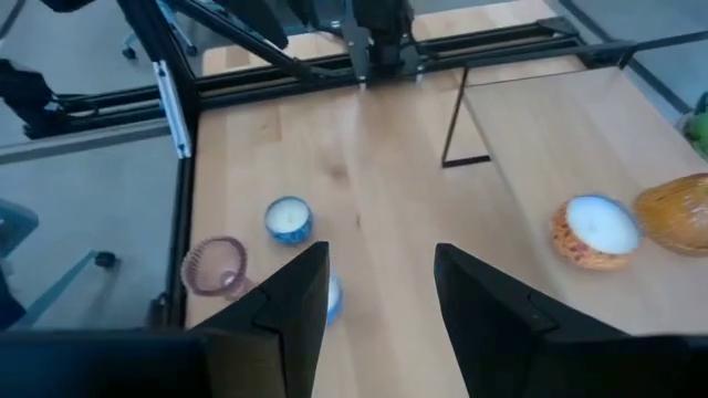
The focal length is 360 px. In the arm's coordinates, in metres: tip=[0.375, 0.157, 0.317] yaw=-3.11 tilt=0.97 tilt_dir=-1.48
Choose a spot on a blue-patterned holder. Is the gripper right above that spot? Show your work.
Blue-patterned holder: pixel (289, 238)
Where the gripper would land: (387, 394)
Gap right in the picture ~ -0.118 m
Gap up in the picture ~ 0.175 m
Picture right, in the arm's axes = (cos(yaw), sin(yaw)) = (cos(-3.11), sin(-3.11)) = (-1.000, -0.032)
Picture up, in the arm's axes = (-sin(yaw), cos(yaw)) = (0.032, -1.000)
Move = gap right * picture right + gap up * picture up = -0.118 * (-1.000, -0.032) + 0.175 * (0.032, -1.000) = (0.124, -0.171) m
Target = tip + move = (0.375, 0.157) + (0.124, -0.171) = (0.499, -0.014) m
Length of the move = sqrt(0.124**2 + (-0.171)**2) = 0.211 m
Lined up (within 0.02 m)? 0.211 >= 0.02, so no
